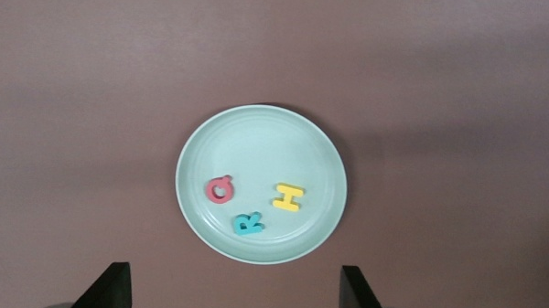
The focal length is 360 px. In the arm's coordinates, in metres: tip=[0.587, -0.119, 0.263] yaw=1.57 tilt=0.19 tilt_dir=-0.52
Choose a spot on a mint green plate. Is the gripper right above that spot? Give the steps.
Mint green plate: at (265, 145)
Spot straight below the gripper: (271, 146)
Error right in the picture ≈ -0.006 m
Error up in the picture ≈ 0.001 m
Picture right, in the arm's axes = (cos(yaw), sin(yaw)) = (cos(1.57), sin(1.57)) = (0.001, 1.000)
Picture up, in the arm's axes = (-sin(yaw), cos(yaw)) = (-1.000, 0.001)
Move = error right × picture right + error up × picture up = -0.006 × (0.001, 1.000) + 0.001 × (-1.000, 0.001) = (-0.001, -0.006) m
New position = tip + move = (0.587, -0.119) + (-0.001, -0.006) = (0.586, -0.125) m
Distance to move = √((-0.001)² + (-0.006)²) = 0.006 m
Lined up (within 0.02 m)? 0.006 < 0.02, so yes
